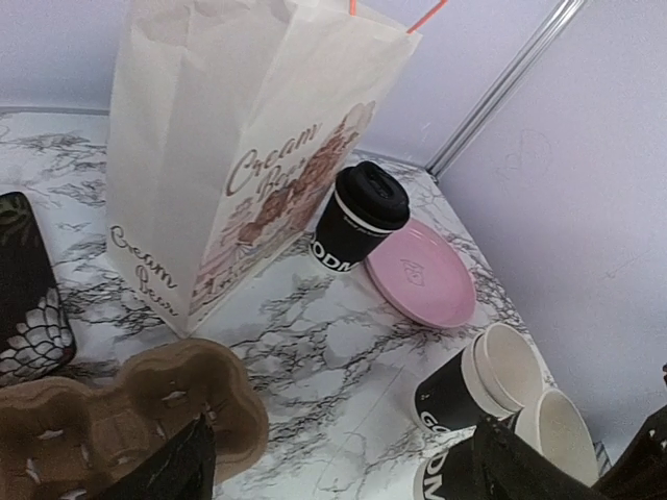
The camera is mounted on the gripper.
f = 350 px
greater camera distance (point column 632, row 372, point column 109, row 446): point column 632, row 372
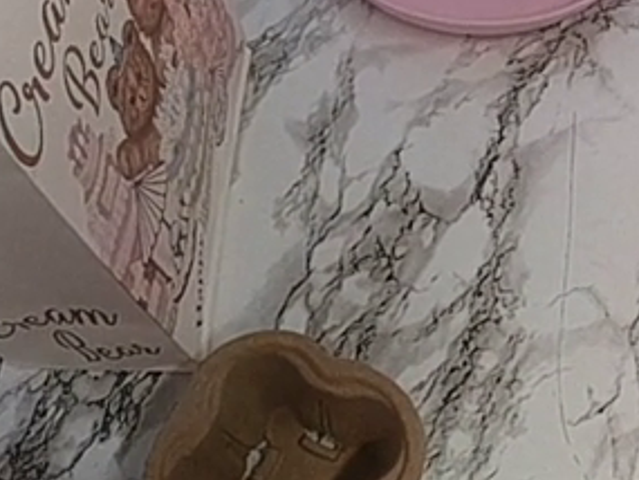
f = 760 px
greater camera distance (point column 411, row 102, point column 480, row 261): point column 411, row 102
